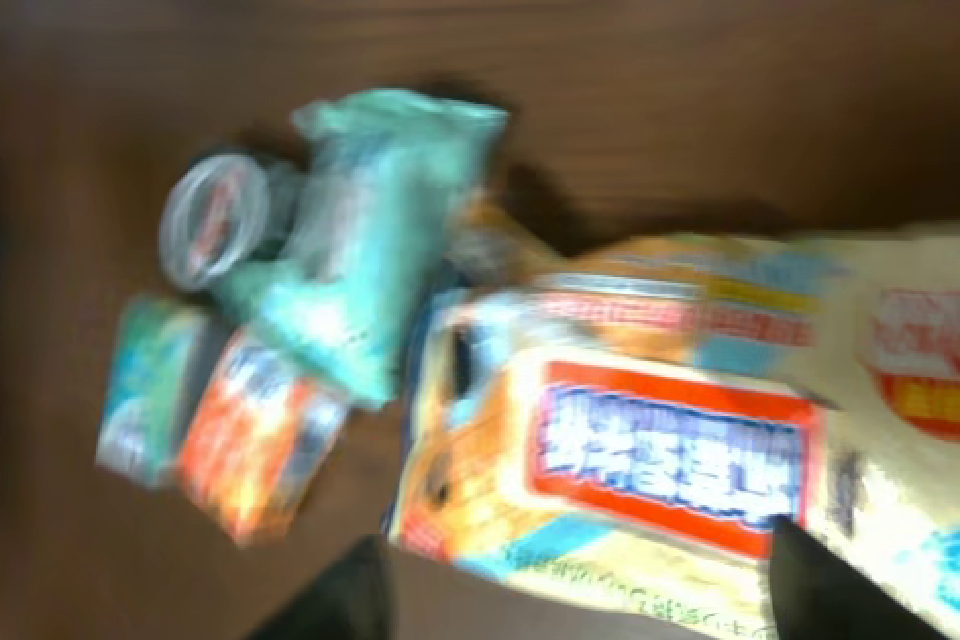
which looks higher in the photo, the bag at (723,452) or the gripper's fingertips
The bag at (723,452)
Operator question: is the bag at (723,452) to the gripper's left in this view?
Nope
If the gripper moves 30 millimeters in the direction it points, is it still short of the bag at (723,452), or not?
Yep
